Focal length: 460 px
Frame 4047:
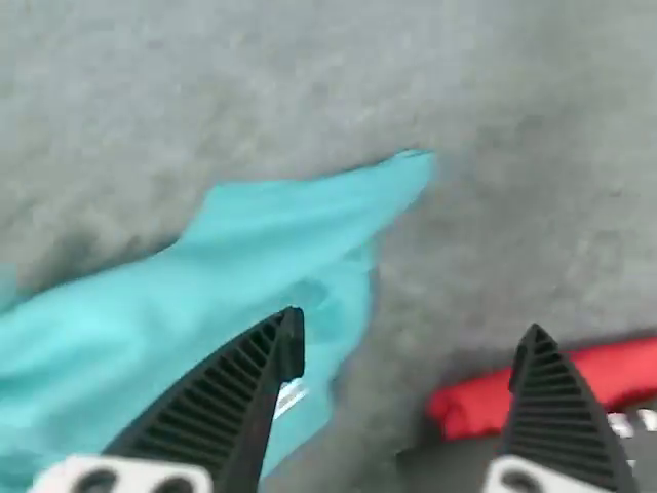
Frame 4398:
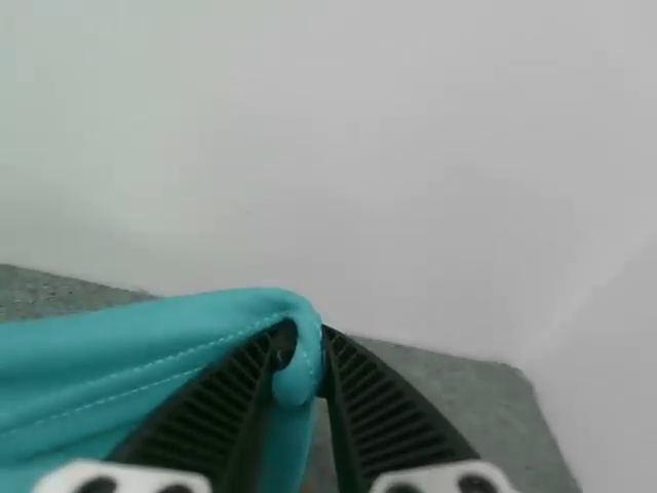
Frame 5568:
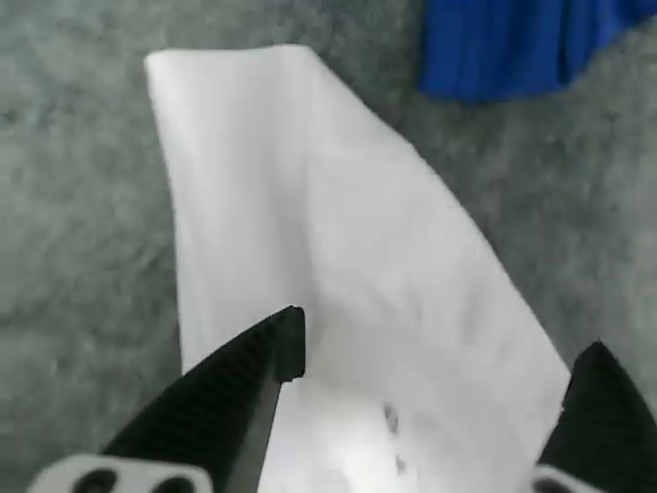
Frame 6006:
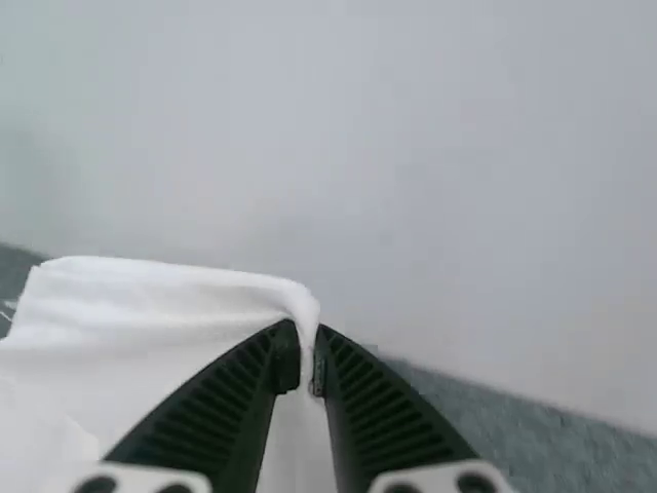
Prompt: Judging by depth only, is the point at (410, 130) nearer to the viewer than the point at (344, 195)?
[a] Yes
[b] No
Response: a

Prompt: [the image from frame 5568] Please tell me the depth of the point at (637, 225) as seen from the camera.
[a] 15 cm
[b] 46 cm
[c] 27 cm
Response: a

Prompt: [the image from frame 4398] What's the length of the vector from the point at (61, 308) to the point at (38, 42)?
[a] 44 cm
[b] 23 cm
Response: b

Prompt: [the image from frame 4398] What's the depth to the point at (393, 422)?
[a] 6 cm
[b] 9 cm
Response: b

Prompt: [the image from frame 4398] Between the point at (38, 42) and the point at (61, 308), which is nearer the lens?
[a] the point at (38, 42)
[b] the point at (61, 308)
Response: a

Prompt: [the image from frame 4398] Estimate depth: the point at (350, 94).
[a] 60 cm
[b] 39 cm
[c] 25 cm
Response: b

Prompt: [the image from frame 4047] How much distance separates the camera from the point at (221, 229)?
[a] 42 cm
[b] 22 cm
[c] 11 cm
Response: b

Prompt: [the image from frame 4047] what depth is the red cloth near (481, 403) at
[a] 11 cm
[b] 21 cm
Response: b

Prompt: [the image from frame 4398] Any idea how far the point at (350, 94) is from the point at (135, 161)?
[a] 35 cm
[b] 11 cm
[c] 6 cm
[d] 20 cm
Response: d

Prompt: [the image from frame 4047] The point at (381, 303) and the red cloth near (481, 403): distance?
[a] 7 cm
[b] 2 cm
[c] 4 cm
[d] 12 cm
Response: a

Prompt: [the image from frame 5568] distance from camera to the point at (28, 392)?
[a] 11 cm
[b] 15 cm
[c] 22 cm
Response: b

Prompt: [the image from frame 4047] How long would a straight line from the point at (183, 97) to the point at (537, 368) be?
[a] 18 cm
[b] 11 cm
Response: a

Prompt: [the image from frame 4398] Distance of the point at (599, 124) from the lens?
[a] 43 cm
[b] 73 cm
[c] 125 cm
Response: a

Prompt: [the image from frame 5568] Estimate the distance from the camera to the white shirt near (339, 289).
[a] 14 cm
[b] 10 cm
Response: a

